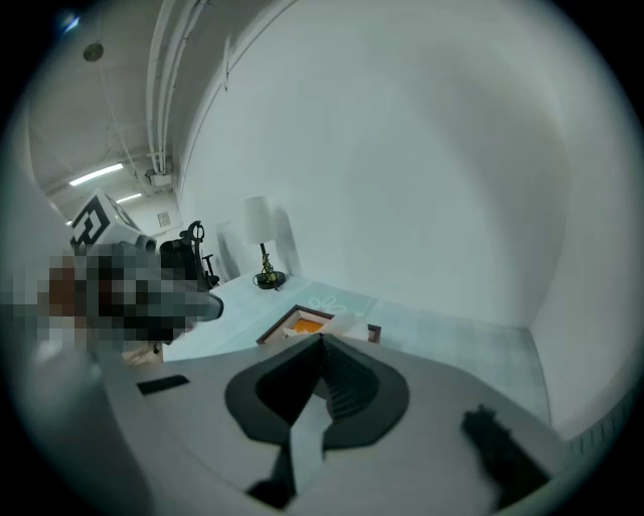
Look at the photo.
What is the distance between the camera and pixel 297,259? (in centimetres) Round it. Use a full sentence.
The camera is separated from pixel 297,259 by 68cm.

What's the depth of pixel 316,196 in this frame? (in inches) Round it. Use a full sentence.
From where the picture was taken, pixel 316,196 is about 20in away.

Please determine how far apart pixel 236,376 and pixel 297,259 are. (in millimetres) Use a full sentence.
The straight-line distance between pixel 236,376 and pixel 297,259 is 635mm.

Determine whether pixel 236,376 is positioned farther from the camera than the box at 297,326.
no

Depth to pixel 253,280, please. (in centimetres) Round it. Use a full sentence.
From the viewpoint of this photo, pixel 253,280 is 74cm away.

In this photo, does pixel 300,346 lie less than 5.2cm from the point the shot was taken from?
no

